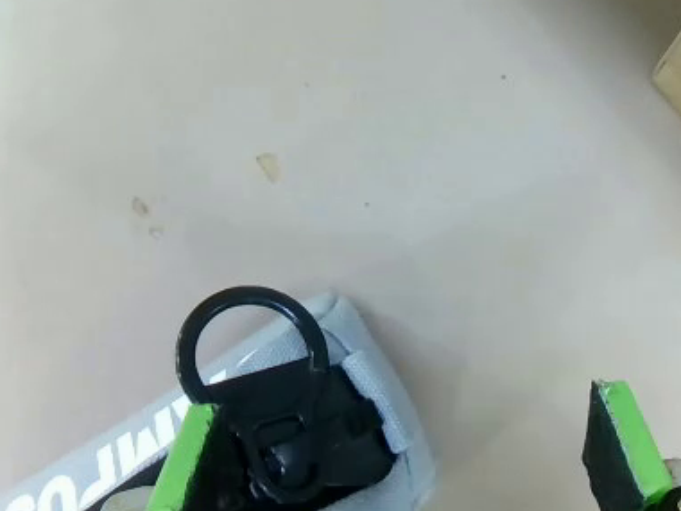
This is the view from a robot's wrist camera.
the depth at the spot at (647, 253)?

228 millimeters

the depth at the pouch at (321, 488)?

163 millimeters

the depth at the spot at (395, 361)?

246 millimeters

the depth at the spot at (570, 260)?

235 millimeters

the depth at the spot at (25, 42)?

297 millimeters

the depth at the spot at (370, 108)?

255 millimeters

